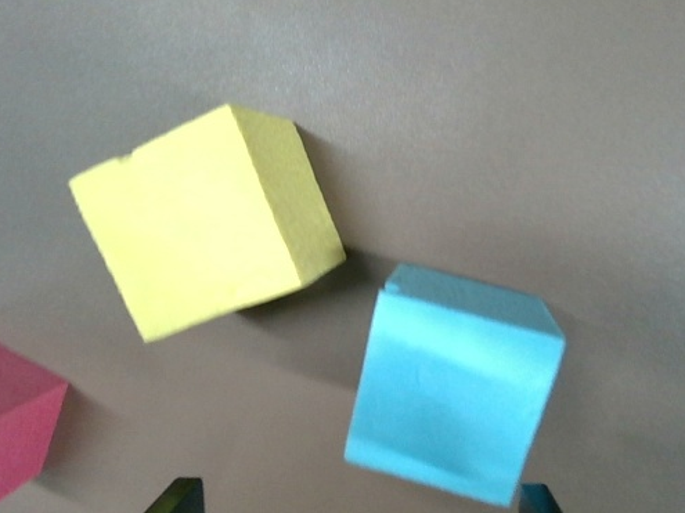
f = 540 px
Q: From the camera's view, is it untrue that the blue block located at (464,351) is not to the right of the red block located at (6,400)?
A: yes
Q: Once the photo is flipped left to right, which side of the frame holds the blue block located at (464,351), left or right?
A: left
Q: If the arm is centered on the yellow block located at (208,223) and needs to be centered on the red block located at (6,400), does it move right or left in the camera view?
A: left
